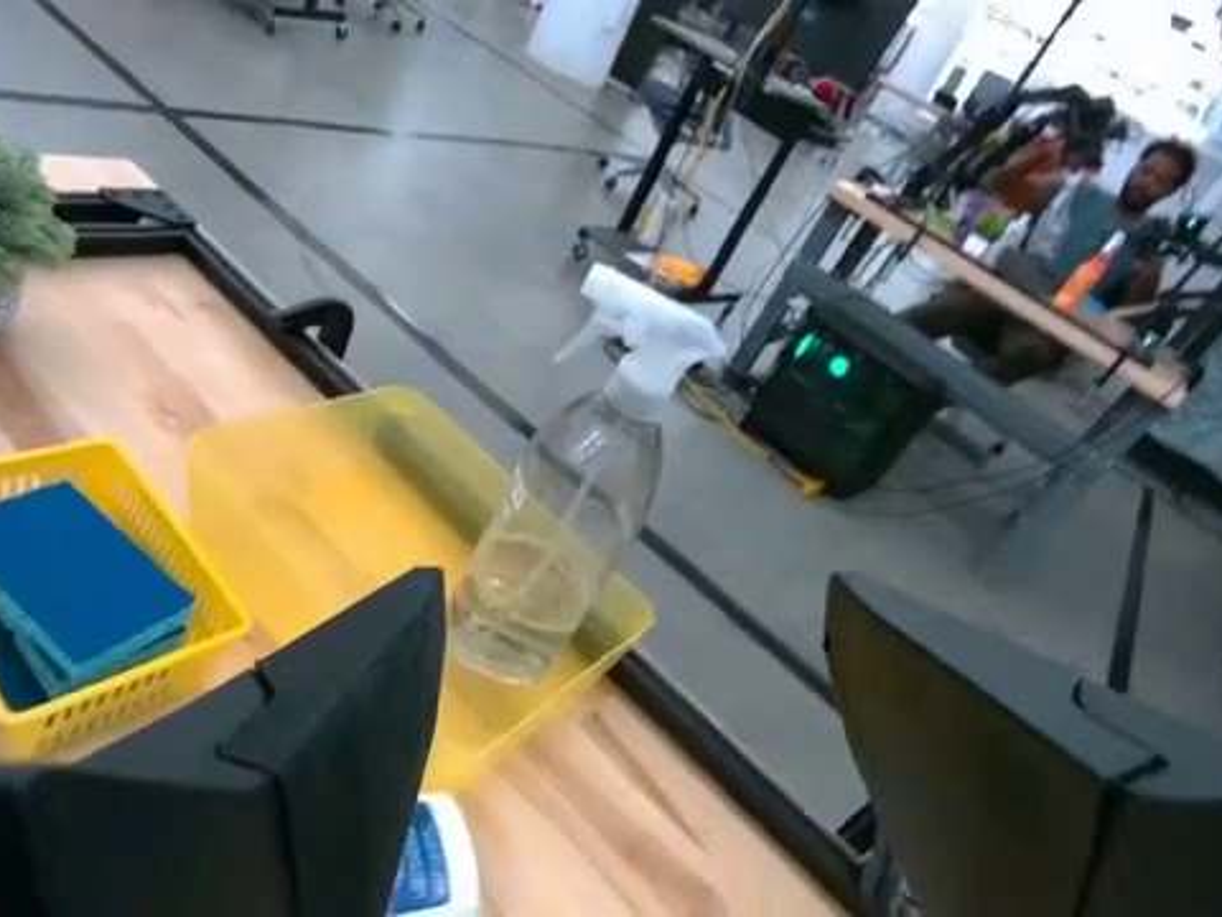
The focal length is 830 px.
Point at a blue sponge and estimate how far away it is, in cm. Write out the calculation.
Pixel: (87, 599)
Endpoints: (14, 628), (111, 524)
Apparent span = √((111 − 14)² + (628 − 524)²) = 142 px
Physical span ≈ 6.7 cm
Distance = focal length × physical span ÷ apparent span = 830 × 6.7 ÷ 142 = 39.2 cm
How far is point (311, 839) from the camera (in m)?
0.07
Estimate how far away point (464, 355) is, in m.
2.65
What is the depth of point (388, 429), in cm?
62.1
